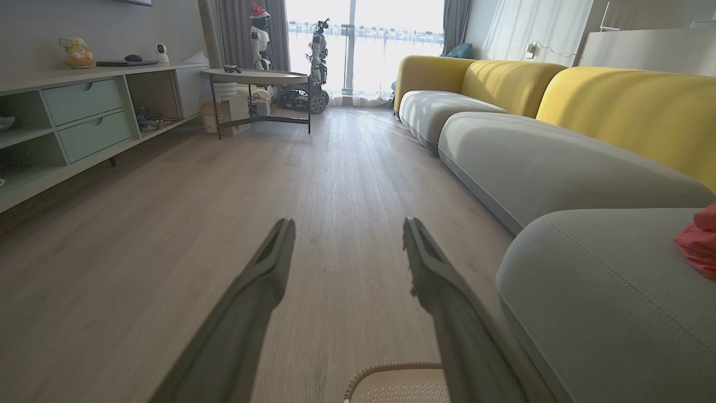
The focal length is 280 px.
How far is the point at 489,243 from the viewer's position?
1.066 m

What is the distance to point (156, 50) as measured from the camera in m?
2.002

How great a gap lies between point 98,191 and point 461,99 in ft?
7.534

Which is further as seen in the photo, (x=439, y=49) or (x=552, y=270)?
(x=439, y=49)

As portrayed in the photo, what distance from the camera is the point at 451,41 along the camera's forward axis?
11.998 ft

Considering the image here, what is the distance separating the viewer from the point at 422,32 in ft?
11.936

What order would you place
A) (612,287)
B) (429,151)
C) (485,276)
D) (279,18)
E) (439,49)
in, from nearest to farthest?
(612,287)
(485,276)
(429,151)
(279,18)
(439,49)

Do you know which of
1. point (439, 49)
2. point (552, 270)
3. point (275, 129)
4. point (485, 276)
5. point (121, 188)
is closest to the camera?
point (552, 270)

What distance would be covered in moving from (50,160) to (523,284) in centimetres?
170.3

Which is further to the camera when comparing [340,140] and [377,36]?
[377,36]

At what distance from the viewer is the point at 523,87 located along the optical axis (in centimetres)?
183.2

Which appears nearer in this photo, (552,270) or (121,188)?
(552,270)

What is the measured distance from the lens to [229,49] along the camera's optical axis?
10.503 feet

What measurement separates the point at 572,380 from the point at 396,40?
13.033 ft

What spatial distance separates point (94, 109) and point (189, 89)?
77.3 centimetres

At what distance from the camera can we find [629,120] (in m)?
1.125

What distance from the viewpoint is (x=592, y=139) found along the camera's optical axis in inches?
47.46

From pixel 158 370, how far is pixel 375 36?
12.959 feet

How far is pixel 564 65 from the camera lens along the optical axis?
1875 millimetres

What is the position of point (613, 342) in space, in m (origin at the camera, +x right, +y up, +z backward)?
(0.393, -0.228, -0.398)

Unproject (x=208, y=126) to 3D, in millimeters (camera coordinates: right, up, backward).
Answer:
(-1121, 504, -2068)

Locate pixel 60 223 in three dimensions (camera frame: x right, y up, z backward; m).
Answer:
(-1.169, -0.118, -1.026)

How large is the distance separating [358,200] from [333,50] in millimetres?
2994
